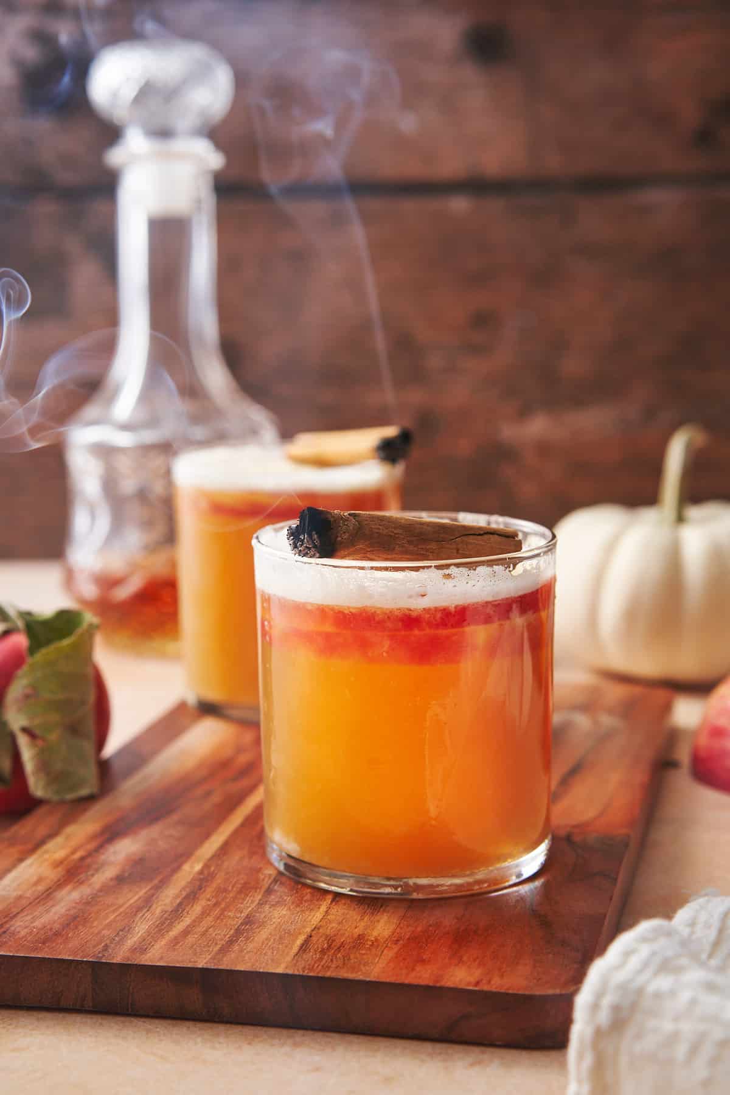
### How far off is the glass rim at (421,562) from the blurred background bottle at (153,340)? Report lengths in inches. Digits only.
13.2

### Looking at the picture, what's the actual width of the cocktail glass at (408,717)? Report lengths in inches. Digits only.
3.1

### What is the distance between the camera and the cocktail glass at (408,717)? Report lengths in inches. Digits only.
20.3

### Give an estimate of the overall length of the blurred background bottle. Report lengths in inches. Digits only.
10.0

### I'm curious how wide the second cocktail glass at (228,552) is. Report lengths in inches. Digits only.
3.0

